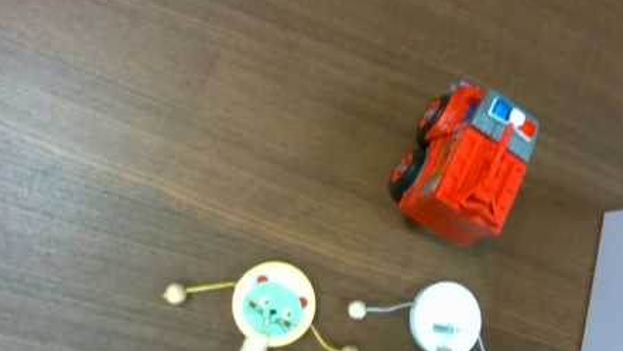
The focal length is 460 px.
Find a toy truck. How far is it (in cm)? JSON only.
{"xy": [457, 176], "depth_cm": 24.7}
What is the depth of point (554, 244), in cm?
33.9
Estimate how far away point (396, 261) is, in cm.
30.7
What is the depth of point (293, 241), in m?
0.29
